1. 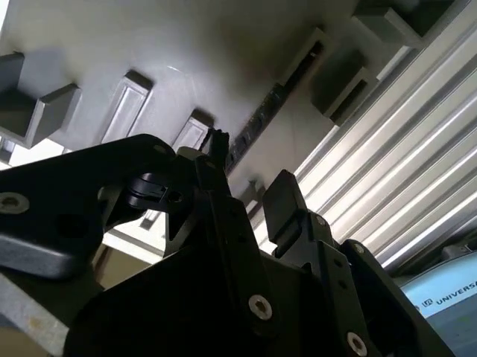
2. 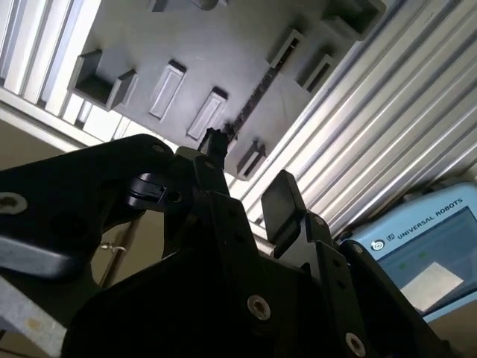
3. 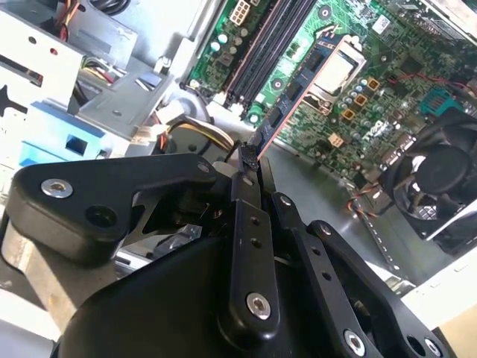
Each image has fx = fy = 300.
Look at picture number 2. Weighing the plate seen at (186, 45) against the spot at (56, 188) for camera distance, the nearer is the spot at (56, 188).
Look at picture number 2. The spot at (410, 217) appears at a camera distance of 33.5 centimeters.
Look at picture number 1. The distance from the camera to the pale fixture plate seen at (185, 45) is 17.8 centimeters.
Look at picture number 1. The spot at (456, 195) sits 25.2 centimeters from the camera.
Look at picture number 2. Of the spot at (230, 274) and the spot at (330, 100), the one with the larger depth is the spot at (330, 100).
